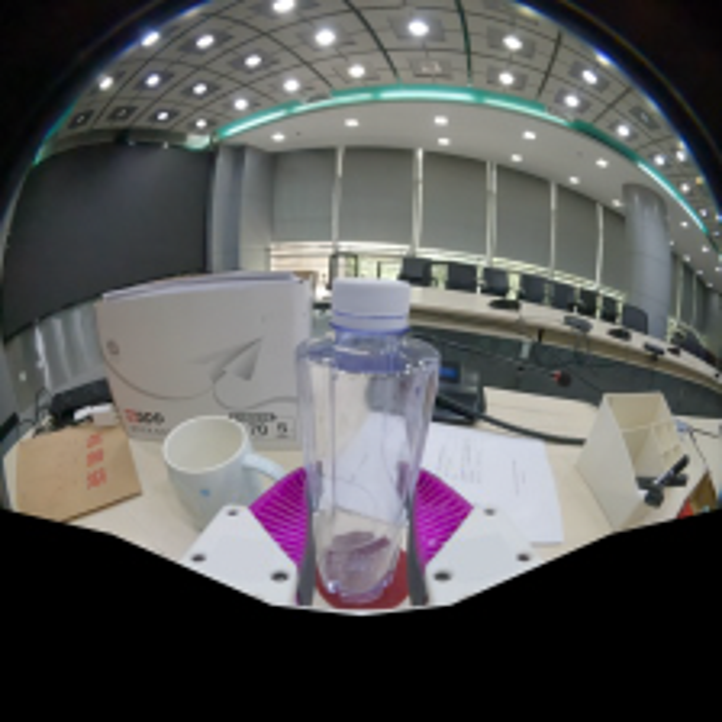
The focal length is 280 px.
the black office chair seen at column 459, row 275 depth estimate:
4291mm
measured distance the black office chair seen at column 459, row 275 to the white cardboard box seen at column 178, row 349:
4605mm
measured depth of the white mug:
255mm
